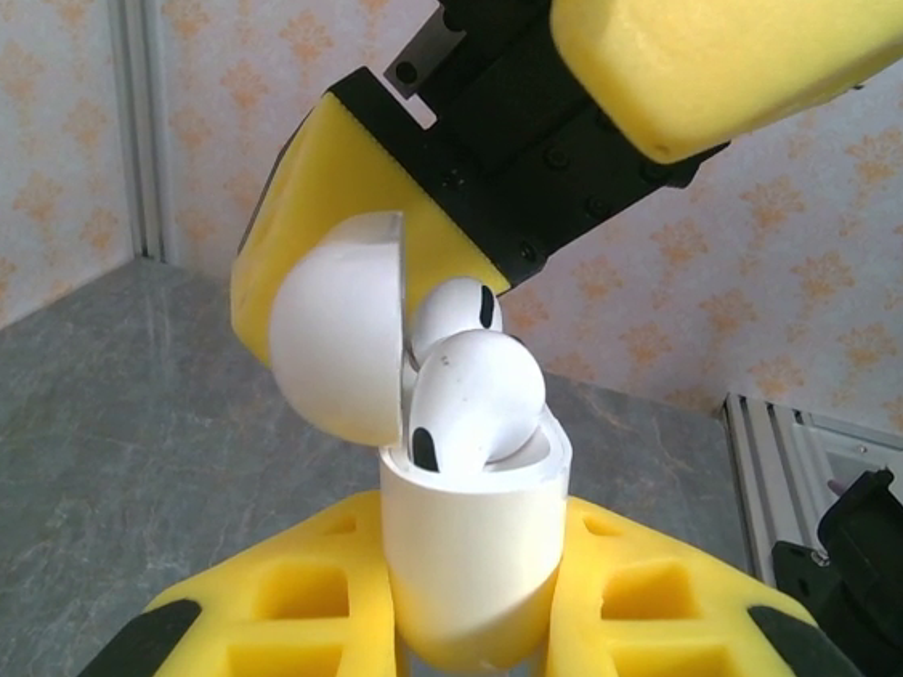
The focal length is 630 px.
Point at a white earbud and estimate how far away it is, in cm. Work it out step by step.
Pixel: (478, 390)
Edge pixels: (477, 329), (477, 470)
Apparent size = 470 - 329 = 141 px
Real size ≈ 1.5 cm
Depth = focal length * real size / apparent size = 630 * 1.5 / 141 = 6.7 cm
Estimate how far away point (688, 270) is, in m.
0.655
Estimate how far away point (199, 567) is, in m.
0.418
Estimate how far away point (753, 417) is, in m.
0.667
